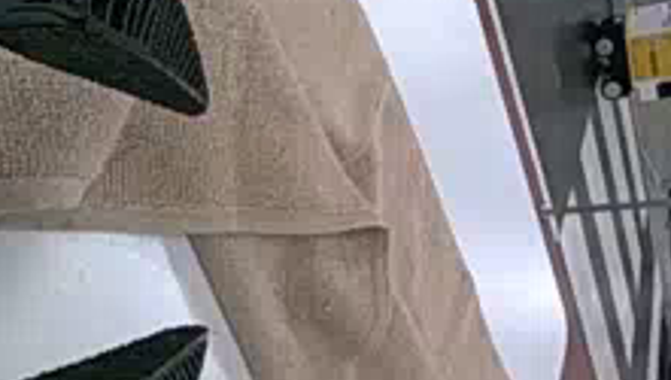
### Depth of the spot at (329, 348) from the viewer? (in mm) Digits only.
350

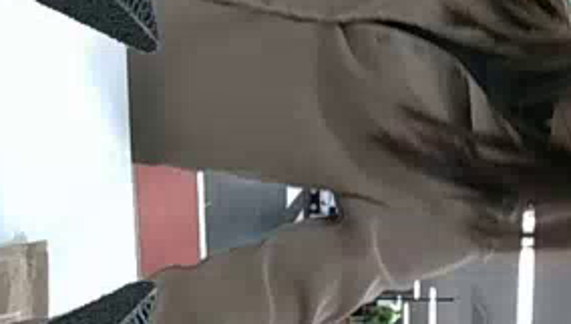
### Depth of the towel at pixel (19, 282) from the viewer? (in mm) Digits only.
378

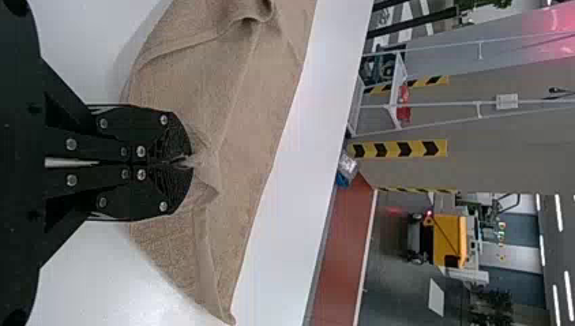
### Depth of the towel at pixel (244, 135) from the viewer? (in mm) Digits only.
398

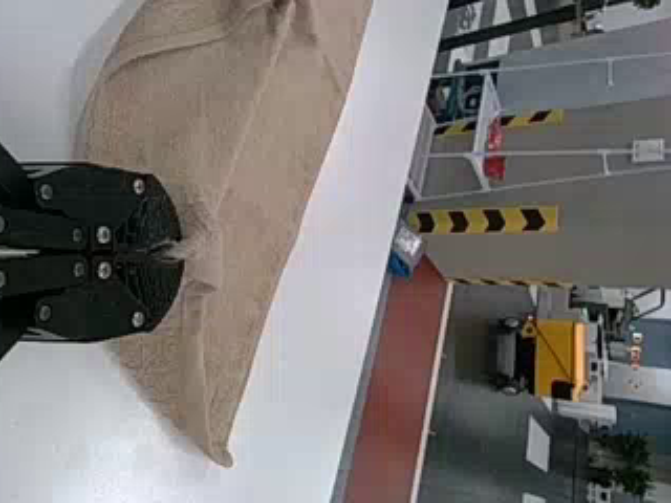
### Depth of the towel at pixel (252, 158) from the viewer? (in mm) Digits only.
408

